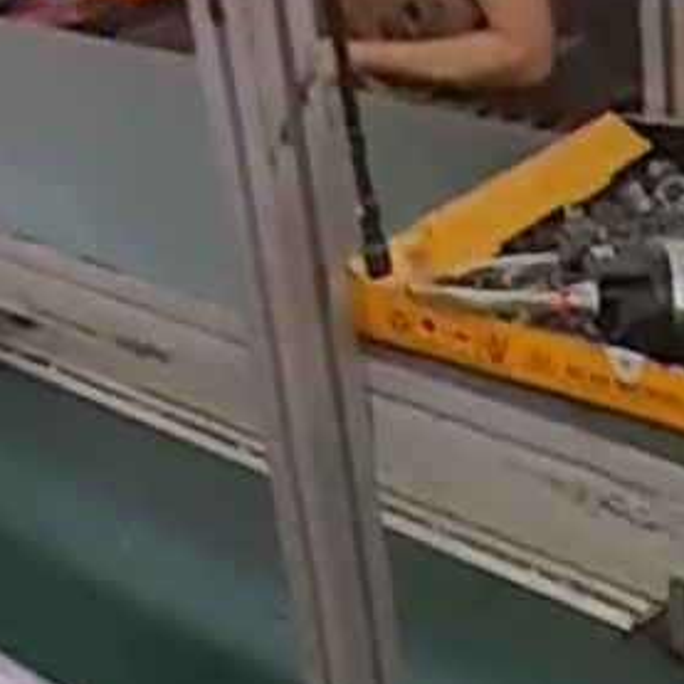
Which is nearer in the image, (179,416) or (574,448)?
(574,448)

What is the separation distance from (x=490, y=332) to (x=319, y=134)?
0.13 m

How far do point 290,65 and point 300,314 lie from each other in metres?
0.14

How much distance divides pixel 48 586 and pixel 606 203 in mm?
692

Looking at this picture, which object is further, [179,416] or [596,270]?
[179,416]

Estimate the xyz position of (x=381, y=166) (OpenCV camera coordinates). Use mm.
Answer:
(35, -153, 1433)

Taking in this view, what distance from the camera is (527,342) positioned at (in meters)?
0.81

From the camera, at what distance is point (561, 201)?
3.158 ft

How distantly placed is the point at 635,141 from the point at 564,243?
131mm

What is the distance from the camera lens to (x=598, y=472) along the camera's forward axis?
771mm

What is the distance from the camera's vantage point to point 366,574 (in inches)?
36.14

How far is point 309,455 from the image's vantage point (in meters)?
0.87

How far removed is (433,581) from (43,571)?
0.34 meters

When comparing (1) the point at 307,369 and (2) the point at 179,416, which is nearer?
(1) the point at 307,369

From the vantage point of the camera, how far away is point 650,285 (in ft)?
2.43

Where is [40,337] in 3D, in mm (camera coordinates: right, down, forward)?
(-325, -6, 1815)

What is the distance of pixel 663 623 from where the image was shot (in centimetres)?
124.3

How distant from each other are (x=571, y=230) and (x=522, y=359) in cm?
13.2

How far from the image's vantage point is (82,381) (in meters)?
1.89

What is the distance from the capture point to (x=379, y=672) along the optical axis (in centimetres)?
94.4

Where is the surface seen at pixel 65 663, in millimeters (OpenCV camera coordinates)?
(-231, 270, 1409)
